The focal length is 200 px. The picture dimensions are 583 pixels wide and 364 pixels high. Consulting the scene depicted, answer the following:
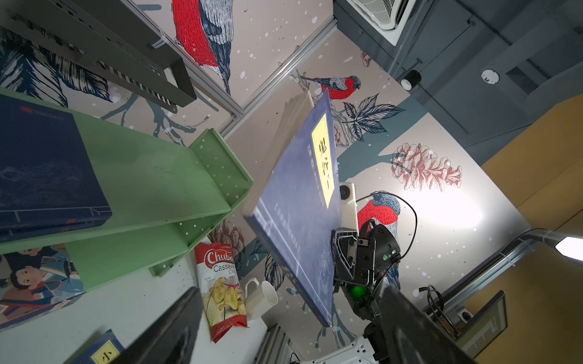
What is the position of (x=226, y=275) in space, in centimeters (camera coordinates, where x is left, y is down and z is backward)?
(21.1, 30.6, -68.4)

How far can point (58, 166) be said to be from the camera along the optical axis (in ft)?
0.650

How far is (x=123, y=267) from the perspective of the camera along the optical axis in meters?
0.365

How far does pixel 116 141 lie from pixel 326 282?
14.61 inches

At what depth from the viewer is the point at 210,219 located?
52.3 cm

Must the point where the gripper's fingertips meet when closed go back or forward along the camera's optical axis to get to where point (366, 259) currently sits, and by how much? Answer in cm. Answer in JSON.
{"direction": "forward", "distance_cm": 21.1}

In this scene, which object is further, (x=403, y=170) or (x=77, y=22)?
(x=403, y=170)

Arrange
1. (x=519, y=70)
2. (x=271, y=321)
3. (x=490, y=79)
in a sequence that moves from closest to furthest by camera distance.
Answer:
1. (x=271, y=321)
2. (x=519, y=70)
3. (x=490, y=79)

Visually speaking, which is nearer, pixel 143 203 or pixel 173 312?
pixel 173 312

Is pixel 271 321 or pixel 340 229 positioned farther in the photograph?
pixel 271 321

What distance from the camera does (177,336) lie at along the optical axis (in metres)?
0.074

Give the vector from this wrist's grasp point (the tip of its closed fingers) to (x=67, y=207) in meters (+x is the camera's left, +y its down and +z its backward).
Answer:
(0.199, -0.025, -0.090)

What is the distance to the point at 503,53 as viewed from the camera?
166.9 centimetres

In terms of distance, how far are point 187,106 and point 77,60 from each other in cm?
42.1

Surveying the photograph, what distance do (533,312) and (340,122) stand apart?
3.093ft

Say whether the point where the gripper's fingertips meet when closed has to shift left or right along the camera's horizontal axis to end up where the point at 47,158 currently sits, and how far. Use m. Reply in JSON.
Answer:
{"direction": "left", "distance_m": 0.228}

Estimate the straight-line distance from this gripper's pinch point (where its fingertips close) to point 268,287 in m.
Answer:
0.729

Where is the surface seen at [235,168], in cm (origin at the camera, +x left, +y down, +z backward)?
(13.8, -2.1, -51.8)

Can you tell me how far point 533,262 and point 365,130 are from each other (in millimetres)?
747

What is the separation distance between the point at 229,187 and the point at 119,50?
313mm

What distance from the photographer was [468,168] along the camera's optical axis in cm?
71.0

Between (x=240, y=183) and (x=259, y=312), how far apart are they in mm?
452

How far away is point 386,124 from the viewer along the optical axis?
2.514 ft

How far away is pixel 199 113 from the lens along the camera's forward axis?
2.494 ft

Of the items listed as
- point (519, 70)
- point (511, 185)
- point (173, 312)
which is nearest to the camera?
point (173, 312)

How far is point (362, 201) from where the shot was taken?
77.4 cm

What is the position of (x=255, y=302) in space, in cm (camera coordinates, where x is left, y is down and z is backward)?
(11.6, 39.1, -68.7)
